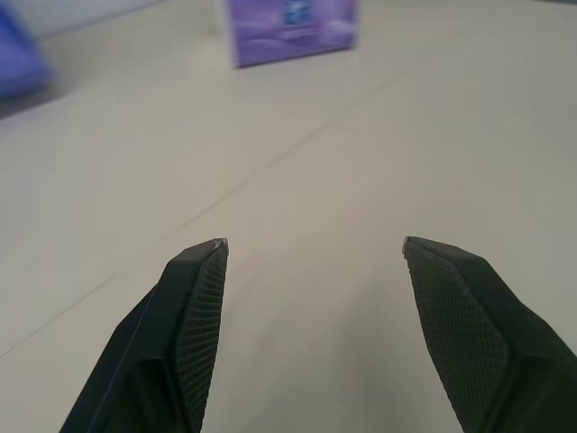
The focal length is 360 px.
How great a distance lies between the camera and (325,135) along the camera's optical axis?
0.747 feet

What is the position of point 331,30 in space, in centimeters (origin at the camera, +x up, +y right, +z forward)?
(17.7, 4.1, 32.9)

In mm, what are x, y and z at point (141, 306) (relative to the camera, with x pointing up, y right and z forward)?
(-17, -28, 68)

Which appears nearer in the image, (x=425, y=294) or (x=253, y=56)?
(x=425, y=294)

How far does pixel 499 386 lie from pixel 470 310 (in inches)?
0.54

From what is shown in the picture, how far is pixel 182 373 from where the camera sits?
0.208 feet

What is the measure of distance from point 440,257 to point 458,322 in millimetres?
15

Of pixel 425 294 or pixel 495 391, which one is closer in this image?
pixel 495 391

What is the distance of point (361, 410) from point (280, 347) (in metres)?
0.03

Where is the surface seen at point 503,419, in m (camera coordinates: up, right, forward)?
(-0.035, 0.038, 0.061)

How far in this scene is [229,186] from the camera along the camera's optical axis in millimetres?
198

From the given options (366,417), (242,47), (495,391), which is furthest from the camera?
(242,47)

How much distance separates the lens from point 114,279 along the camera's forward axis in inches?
5.92

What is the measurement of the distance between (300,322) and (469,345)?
5.2cm

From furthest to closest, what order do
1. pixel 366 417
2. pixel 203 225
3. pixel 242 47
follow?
1. pixel 242 47
2. pixel 203 225
3. pixel 366 417

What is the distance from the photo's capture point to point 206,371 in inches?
3.01

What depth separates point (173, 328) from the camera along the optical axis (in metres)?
0.06

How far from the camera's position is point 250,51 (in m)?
0.32

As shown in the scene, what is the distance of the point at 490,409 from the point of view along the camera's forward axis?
0.06 m

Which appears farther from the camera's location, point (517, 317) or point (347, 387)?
point (347, 387)

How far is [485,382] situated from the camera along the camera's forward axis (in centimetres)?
6.4

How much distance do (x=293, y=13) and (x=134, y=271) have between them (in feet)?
0.89
